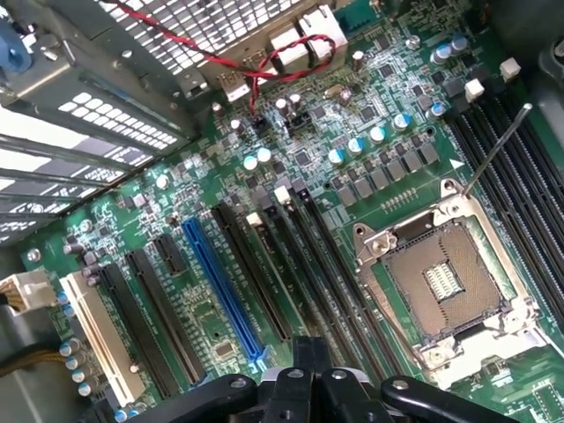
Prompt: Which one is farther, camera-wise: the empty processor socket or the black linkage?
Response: The empty processor socket.

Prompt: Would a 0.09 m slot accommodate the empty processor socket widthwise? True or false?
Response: True.

